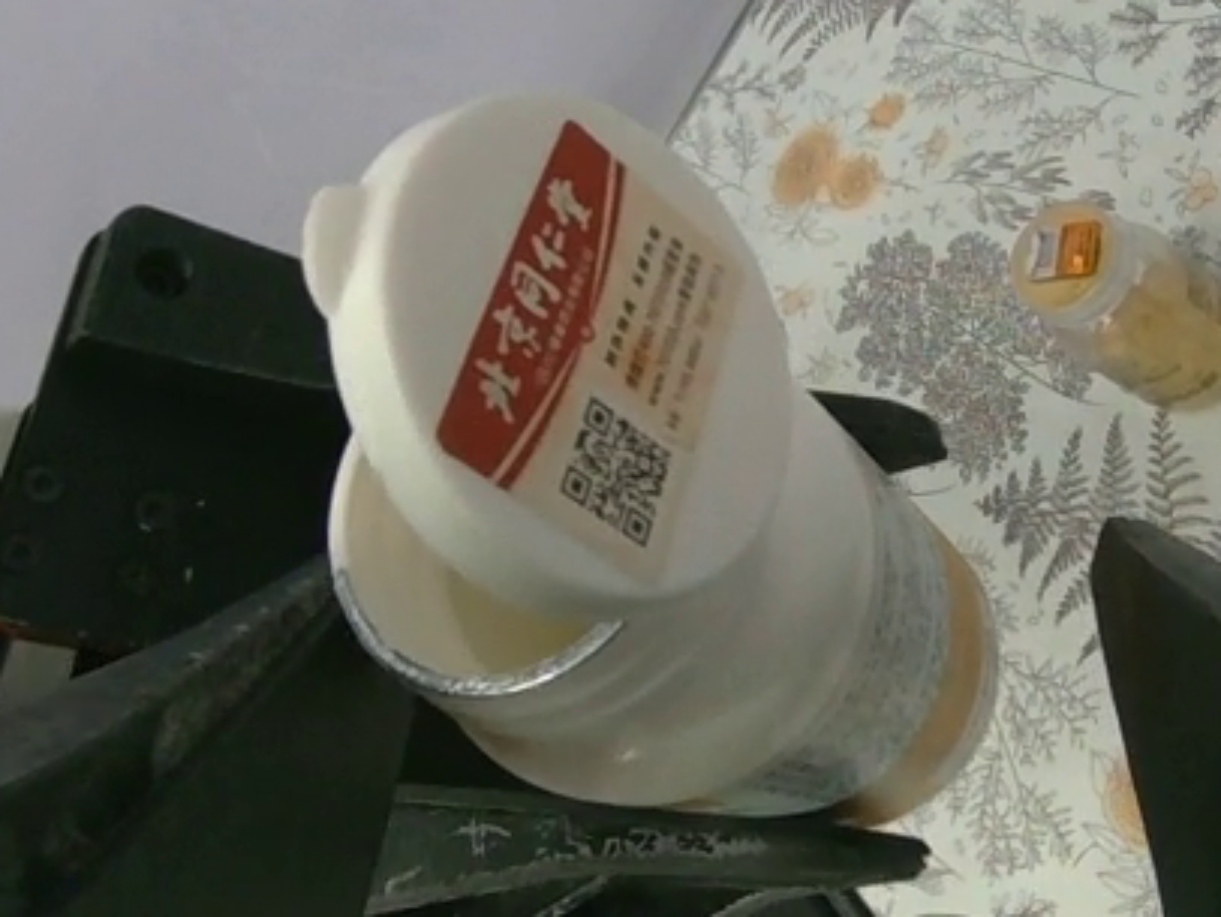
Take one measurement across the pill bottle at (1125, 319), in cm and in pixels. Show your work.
Physical size ≈ 4.9 cm
Edges: (1095, 372), (1171, 242)
Size in pixels = √((1171 − 1095)² + (372 − 242)²) = 151 px
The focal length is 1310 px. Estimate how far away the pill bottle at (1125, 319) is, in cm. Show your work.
Depth = focal length × physical size ÷ size in pixels = 1310 × 4.9 ÷ 151 = 42.5 cm
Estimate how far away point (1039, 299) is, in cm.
42.1
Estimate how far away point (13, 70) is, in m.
0.66
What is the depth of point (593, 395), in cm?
9.9
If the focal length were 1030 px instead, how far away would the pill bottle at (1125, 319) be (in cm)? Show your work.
Depth = focal length × physical size ÷ size in pixels = 1030 × 4.9 ÷ 151 = 33.4 cm
